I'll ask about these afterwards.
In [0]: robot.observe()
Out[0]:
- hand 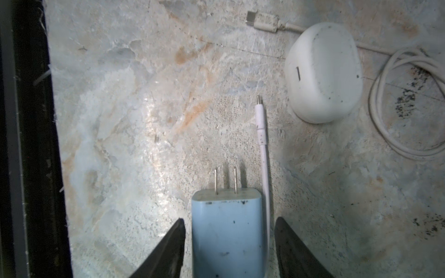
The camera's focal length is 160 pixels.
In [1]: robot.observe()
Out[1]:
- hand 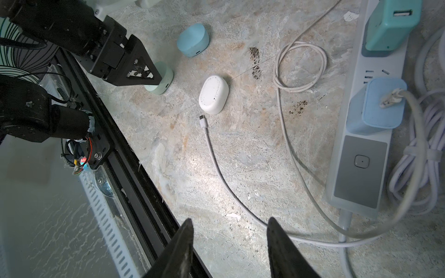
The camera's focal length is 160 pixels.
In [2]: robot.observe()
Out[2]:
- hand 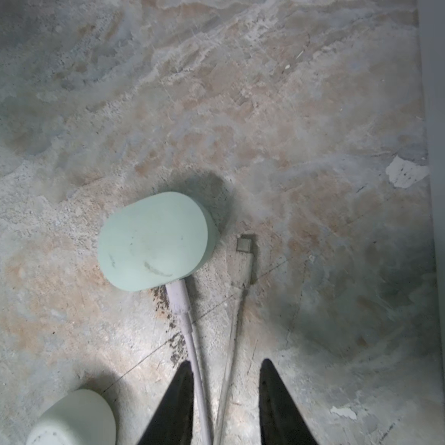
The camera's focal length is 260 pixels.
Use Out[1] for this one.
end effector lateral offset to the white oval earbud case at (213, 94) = 22 mm left
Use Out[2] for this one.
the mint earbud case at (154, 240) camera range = 121 mm
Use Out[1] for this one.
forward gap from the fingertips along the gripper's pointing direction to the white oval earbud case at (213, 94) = 185 mm
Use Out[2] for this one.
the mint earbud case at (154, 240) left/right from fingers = 31 mm left
